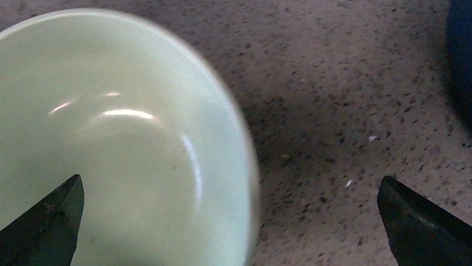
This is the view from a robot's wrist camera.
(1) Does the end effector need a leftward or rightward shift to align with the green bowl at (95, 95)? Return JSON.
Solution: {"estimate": "left"}
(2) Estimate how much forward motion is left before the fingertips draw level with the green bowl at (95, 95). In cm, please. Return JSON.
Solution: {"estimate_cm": 5.8}
